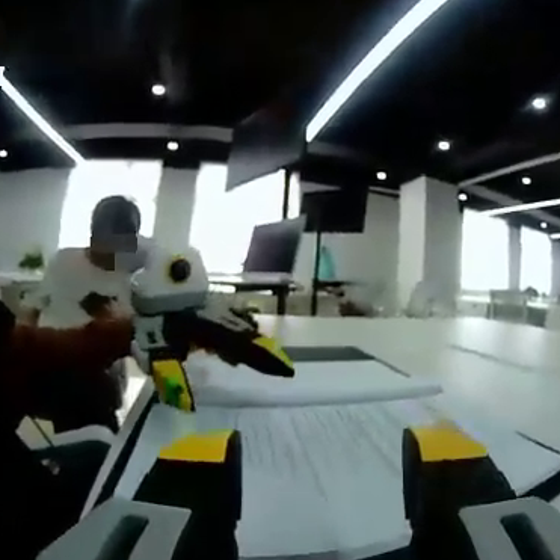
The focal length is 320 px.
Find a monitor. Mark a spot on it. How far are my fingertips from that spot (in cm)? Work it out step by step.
Where the fingertips would meet: at (348, 411), depth ≈ 12.8 cm
Monitor: at (335, 212), depth ≈ 235.5 cm
Forward = object depth - fingertip depth = 235.5 - 12.8 = 222.7 cm
Right of the fingertips ≈ 9.5 cm
Down from the fingertips ≈ -57.5 cm
Straight-line distance = sqrt(forward^2 + right^2 + down^2) = sqrt(222.7^2 + 9.5^2 + (-57.5)^2) = 230.2 cm
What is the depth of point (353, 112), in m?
3.453
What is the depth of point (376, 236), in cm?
529.7
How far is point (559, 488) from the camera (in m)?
0.136
